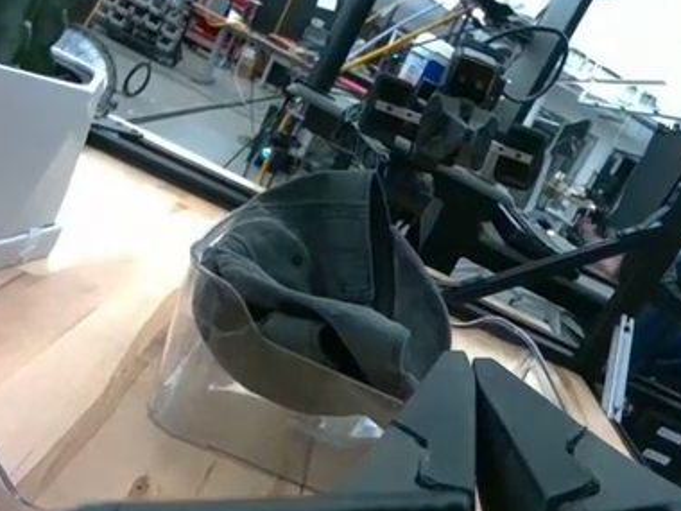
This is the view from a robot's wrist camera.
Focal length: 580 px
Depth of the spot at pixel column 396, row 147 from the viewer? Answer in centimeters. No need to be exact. It's about 72 centimeters away.
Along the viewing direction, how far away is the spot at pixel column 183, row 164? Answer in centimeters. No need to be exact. 82 centimeters from the camera.
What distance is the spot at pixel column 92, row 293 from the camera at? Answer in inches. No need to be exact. Maybe 19 inches.
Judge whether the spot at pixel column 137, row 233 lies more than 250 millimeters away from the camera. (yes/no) Yes.
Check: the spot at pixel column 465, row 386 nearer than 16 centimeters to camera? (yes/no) Yes.
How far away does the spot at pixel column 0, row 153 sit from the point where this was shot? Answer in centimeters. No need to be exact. The spot at pixel column 0, row 153 sits about 40 centimeters away.
